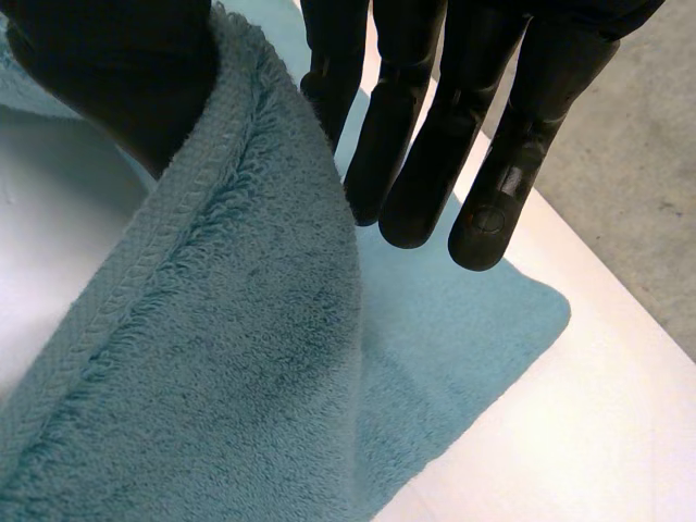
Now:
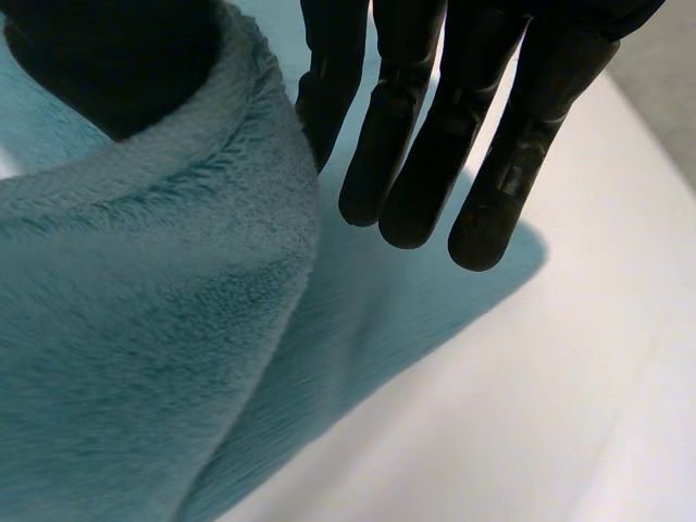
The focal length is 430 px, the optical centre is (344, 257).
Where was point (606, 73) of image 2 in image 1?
[533, 187]
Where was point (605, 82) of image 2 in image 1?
[535, 195]
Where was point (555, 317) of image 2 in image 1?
[565, 448]
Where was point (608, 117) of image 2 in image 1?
[546, 227]
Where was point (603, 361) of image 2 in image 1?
[619, 491]
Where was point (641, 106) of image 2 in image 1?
[568, 214]
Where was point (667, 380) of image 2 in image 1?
[676, 498]
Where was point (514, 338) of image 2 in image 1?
[538, 485]
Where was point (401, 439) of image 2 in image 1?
out of view
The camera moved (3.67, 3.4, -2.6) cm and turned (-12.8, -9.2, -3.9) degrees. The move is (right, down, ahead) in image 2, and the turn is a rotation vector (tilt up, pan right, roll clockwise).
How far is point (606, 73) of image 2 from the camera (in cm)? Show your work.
Same point in image 1: (533, 187)
Lens distortion: small
With the camera's turn undone = (533, 187) rotated by (12.8, 9.2, 3.9) degrees = (648, 89)
Parallax in x = 648 - 606 = 42 px
Pixels from centre = 648 - 344 = 304 px
Depth = (focal length · move right - pixels from centre · move ahead) / parallax = (430 · 3.67 - 304 · (-2.6)) / 42 = (1578.1 - (-790.4)) / 42 = 2368.5 / 42 = 56.4 cm
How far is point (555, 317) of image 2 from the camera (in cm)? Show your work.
Same point in image 1: (565, 448)
Lens distortion: small
With the camera's turn undone = (565, 448) rotated by (12.8, 9.2, 3.9) degrees = (628, 371)
Parallax in x = 628 - 555 = 73 px
Pixels from centre = 628 - 344 = 284 px
Depth = (focal length · move right - pixels from centre · move ahead) / parallax = (430 · 3.67 - 284 · (-2.6)) / 73 = (1578.1 - (-738.4)) / 73 = 2316.5 / 73 = 31.7 cm
